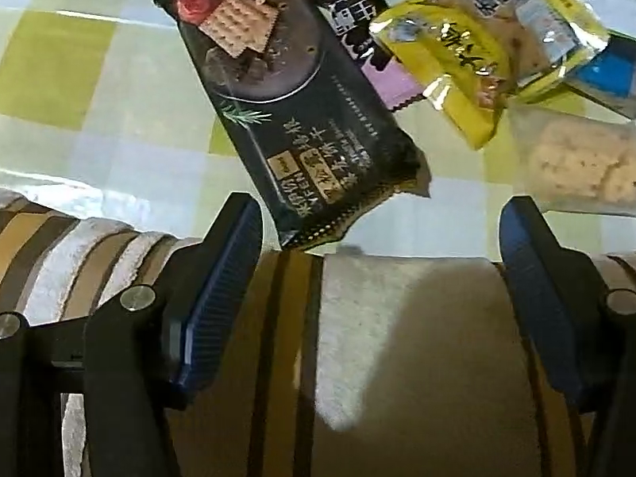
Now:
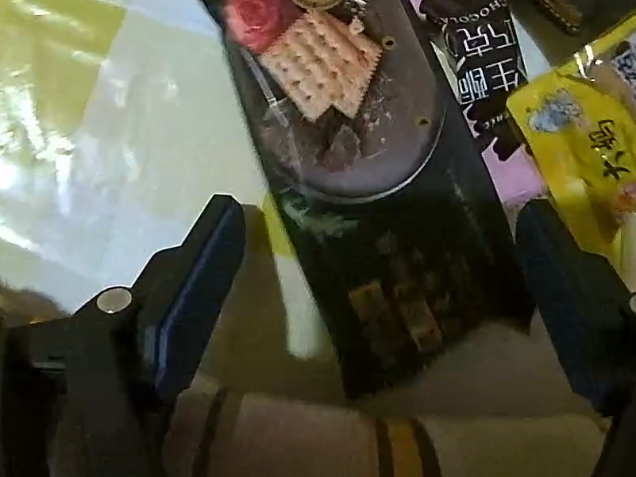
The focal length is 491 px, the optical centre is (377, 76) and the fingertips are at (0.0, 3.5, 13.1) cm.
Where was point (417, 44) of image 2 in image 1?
[303, 4]
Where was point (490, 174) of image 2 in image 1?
[368, 78]
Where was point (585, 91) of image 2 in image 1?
[432, 9]
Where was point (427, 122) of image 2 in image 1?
[314, 49]
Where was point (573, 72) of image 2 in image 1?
out of view
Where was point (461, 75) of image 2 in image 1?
[334, 15]
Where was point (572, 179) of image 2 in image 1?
[439, 75]
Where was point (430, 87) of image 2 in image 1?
[314, 28]
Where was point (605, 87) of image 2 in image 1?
[447, 3]
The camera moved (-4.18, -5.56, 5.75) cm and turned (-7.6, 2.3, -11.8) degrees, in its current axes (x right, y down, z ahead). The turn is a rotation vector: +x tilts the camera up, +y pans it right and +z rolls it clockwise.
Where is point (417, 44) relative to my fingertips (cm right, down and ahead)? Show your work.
Same point in image 1: (303, 4)
Lens distortion: small
Corrected for the turn = (303, 4) rotated by (7.6, -2.3, 11.8) degrees = (304, -81)
Disparity in y = -81 - 44 = -125 px
Pixels from centre = -81 - 76 = -157 px
Depth = (focal length · move down - pixels from centre · move ahead) / disparity = (491 · (-5.56) - (-157) · 5.75) / (-125) = (-2729.96 - (-902.75)) / (-125) = -1827.21 / (-125) = 14.6 cm
Right of the camera = (x - centre x) · depth / focal length = (417 - 377) · 14.6 / 491 = 1.2 cm
Down from the camera = (y - centre y) · depth / focal length = (44 - 76) · 14.6 / 491 = -1.0 cm
From the fingertips = (right, down, depth) - fingertips = (1.2, -1.0, 14.6) - (0.0, 3.5, 13.1) = (1.2, -4.5, 1.5) cm
Between the fingers? no
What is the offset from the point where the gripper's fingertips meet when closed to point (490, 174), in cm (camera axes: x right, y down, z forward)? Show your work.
Same point in image 1: (368, 78)
Lens distortion: small
Corrected for the turn = (368, 78) rotated by (7.6, -2.3, 11.8) degrees = (355, 9)
Disparity in y = 9 - 174 = -165 px
Pixels from centre = 9 - 76 = -67 px
Depth = (focal length · move down - pixels from centre · move ahead) / disparity = (491 · (-5.56) - (-67) · 5.75) / (-165) = (-2729.96 - (-385.25)) / (-165) = -2344.71 / (-165) = 14.2 cm
Right of the camera = (x - centre x) · depth / focal length = (490 - 377) · 14.2 / 491 = 3.3 cm
Down from the camera = (y - centre y) · depth / focal length = (174 - 76) · 14.2 / 491 = 2.8 cm
From the fingertips = (right, down, depth) - fingertips = (3.3, 2.8, 14.2) - (0.0, 3.5, 13.1) = (3.3, -0.7, 1.1) cm
Between the fingers? maybe
